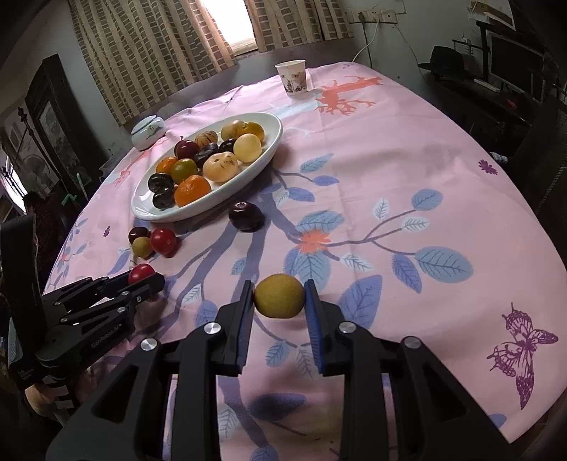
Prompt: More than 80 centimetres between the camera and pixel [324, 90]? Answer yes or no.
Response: no

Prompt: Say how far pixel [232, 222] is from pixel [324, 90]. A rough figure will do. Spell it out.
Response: thirty-eight centimetres

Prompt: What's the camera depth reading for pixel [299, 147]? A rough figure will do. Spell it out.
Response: twenty-seven centimetres

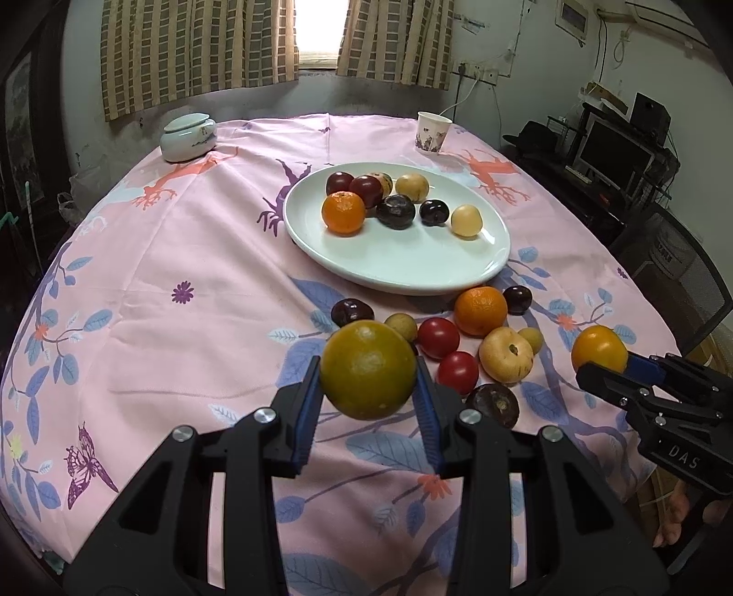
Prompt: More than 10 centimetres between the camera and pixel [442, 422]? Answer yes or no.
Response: no

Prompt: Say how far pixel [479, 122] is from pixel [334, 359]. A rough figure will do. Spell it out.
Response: one hundred forty-seven centimetres

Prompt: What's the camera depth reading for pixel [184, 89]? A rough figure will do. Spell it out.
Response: seventy-six centimetres

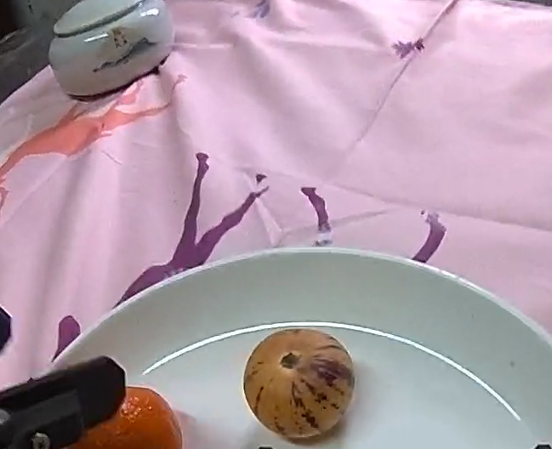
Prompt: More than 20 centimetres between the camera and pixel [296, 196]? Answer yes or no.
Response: yes

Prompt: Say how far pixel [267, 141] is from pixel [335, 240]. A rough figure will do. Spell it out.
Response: twelve centimetres

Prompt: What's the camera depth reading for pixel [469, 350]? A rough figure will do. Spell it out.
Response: nineteen centimetres

